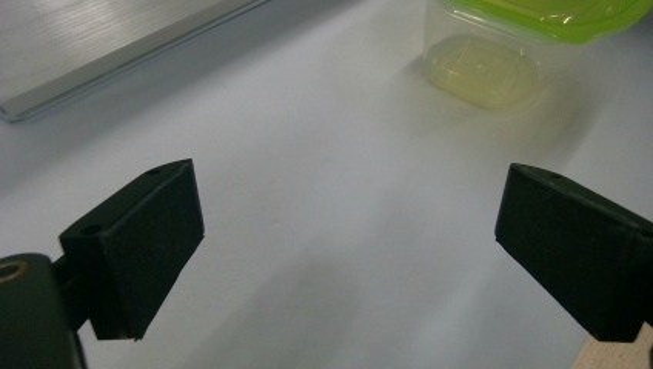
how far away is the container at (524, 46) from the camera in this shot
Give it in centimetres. 23.3 centimetres
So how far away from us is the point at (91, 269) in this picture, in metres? 0.063 metres
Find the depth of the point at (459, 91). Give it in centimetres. 20.7 centimetres
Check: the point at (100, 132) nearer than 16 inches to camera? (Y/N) Y
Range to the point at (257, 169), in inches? 6.7 inches
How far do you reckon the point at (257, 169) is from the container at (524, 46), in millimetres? 206 millimetres
